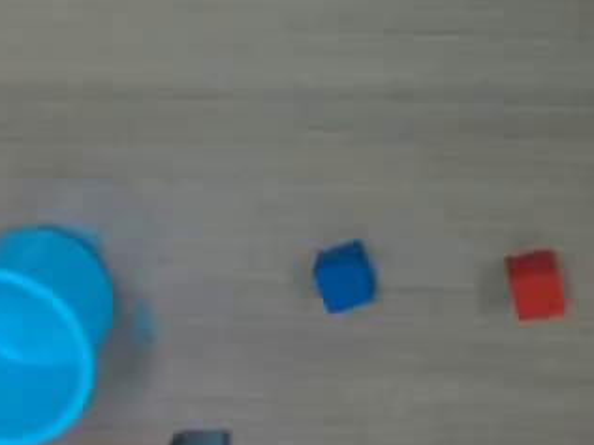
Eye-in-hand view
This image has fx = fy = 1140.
Q: How far should the jaws open to grab the blue cube near (346, 282), in inches? Tell me briefly.
A: About 1.2 inches across.
Q: How far back from the lens is the blue cube near (346, 282), in inches? Tell me briefly.
A: The blue cube near (346, 282) sits about 23.6 inches away.
